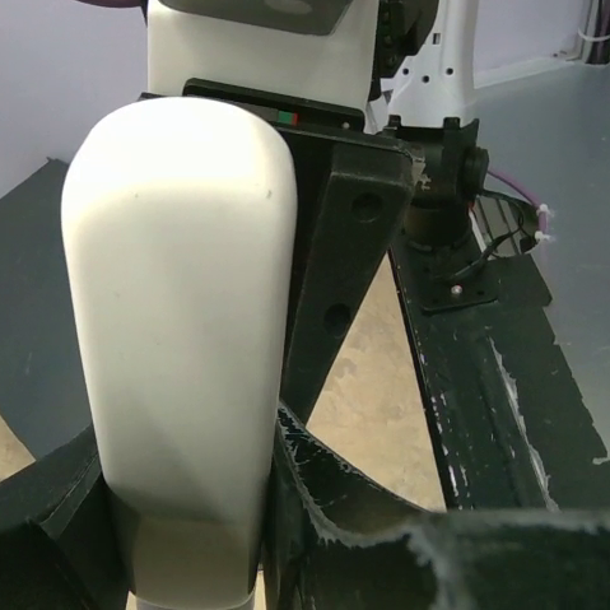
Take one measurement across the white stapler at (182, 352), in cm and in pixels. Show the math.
True size ≈ 2.9 cm
Endpoints: (79, 344), (280, 361)
Size in the image = √((280 - 79)² + (361 - 344)²) = 202 px
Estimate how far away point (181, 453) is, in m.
0.09
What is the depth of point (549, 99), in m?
0.66
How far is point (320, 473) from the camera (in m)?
0.09
